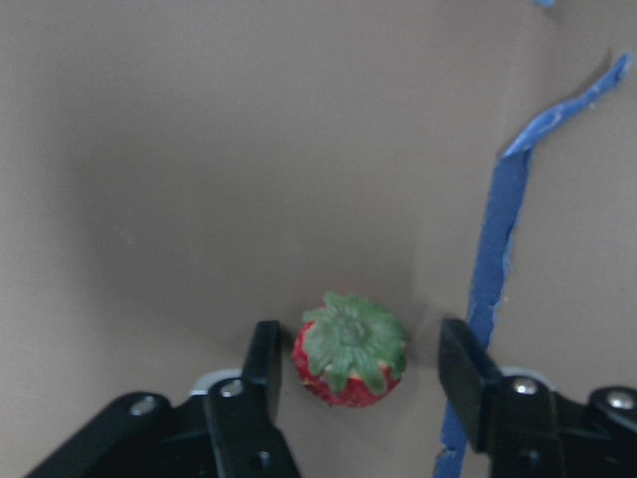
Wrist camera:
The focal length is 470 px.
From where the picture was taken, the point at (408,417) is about 167 mm away.
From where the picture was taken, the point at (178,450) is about 99 mm away.
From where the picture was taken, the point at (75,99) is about 132 mm away.
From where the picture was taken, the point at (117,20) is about 123 mm away.
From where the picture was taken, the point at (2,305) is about 159 mm away.
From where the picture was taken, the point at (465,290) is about 147 mm away.
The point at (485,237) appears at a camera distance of 140 mm.
